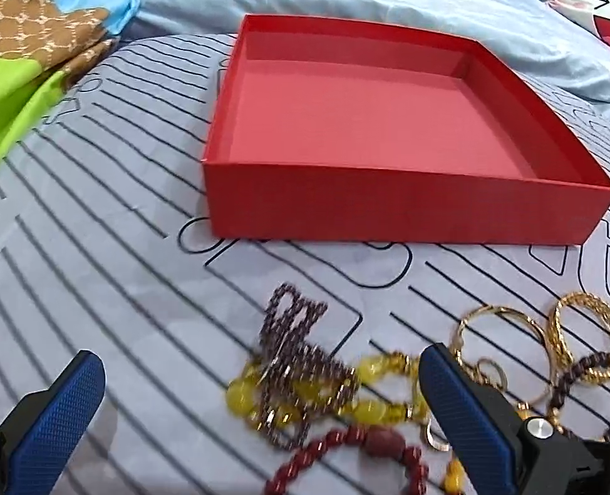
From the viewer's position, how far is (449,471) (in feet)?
0.42

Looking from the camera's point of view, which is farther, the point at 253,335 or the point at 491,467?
the point at 253,335

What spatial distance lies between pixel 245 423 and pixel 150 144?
19.5 centimetres

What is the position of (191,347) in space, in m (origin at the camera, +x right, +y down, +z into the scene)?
(-0.048, 0.043, 0.156)

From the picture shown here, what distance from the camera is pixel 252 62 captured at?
338 mm

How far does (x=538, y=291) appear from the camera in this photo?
19.2 cm

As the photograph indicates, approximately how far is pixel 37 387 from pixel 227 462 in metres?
0.09

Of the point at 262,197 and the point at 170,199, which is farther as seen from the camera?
the point at 170,199

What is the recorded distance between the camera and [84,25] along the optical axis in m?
0.33

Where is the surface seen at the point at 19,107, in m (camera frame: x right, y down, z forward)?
(-0.269, -0.135, 0.275)

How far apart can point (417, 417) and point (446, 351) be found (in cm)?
5.4

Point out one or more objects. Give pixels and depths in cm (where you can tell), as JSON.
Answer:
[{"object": "dark chain", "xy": [295, 350]}, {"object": "empty red box", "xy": [402, 205], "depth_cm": 17.8}]

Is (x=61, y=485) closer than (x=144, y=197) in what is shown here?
Yes

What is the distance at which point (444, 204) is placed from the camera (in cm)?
18.0

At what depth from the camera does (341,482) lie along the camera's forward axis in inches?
4.98

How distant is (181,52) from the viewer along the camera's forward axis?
360 millimetres

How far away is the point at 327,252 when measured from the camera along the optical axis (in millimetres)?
195

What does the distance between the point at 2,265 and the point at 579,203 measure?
33.3cm
